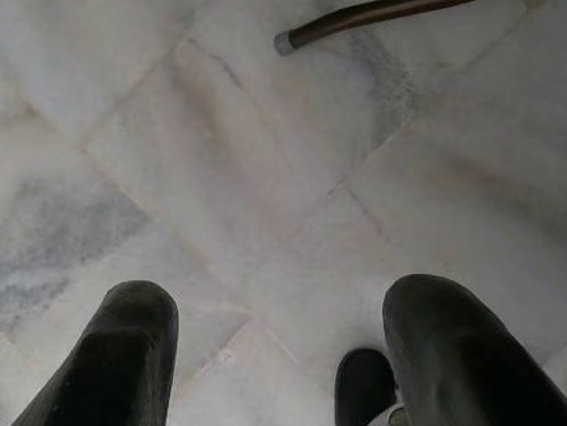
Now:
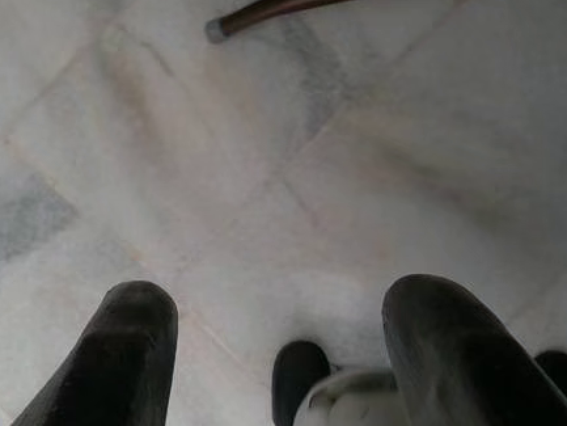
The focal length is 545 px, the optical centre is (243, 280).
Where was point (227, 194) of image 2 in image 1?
[292, 202]
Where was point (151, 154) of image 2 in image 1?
[219, 162]
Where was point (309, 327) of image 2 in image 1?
[373, 334]
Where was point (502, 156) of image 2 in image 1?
out of view
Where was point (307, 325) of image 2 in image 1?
[370, 333]
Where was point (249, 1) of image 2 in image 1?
[317, 14]
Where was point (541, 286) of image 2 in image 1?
out of view
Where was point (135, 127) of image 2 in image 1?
[204, 137]
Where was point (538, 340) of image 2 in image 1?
out of view
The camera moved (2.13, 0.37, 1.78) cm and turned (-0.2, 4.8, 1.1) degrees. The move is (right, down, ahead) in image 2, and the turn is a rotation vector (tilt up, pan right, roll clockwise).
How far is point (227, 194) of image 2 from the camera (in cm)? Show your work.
In image 1: (292, 202)
Lens distortion: small
Corrected for the turn = (292, 202) rotated by (0.2, -4.8, -1.1) degrees = (245, 200)
Shift in x = 245 - 227 = 18 px
Pixels from centre = 245 - 243 = 2 px
Depth = (focal length * move right - pixels from centre * move ahead) / shift = (545 * 2.13 - 2 * 1.78) / 18 = (1160.85 - 3.56) / 18 = 1157.29 / 18 = 64.3 cm
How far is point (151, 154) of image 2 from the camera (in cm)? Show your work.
In image 1: (219, 162)
Lens distortion: small
Corrected for the turn = (219, 162) rotated by (0.2, -4.8, -1.1) degrees = (171, 160)
Shift in x = 171 - 151 = 20 px
Pixels from centre = 171 - 243 = -72 px
Depth = (focal length * move right - pixels from centre * move ahead) / shift = (545 * 2.13 - (-72) * 1.78) / 20 = (1160.85 - (-128.16)) / 20 = 1289.01 / 20 = 64.5 cm
